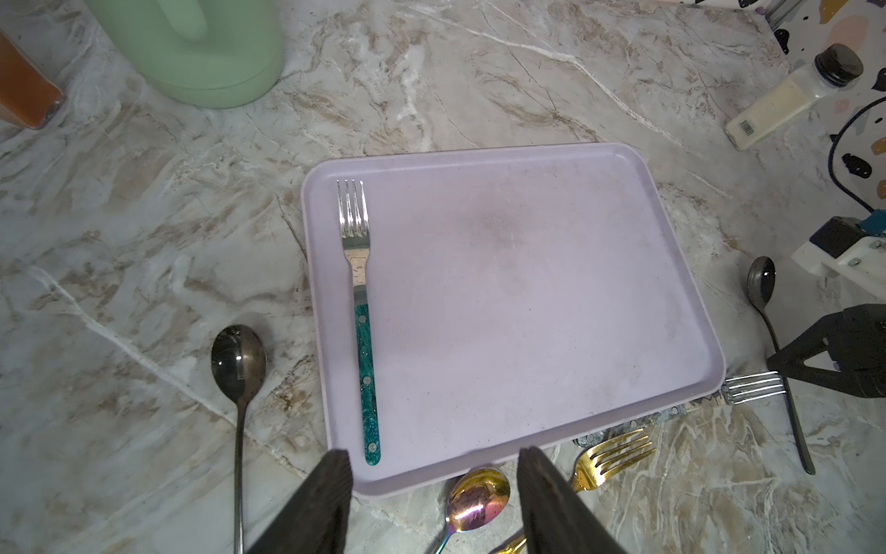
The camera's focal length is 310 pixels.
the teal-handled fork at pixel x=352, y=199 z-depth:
29 centimeters
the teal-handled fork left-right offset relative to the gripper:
Left: 8 centimeters
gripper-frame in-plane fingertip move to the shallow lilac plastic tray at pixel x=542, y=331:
Right: 10 centimeters / down: 8 centimeters
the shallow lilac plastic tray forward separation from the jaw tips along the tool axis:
18 centimeters
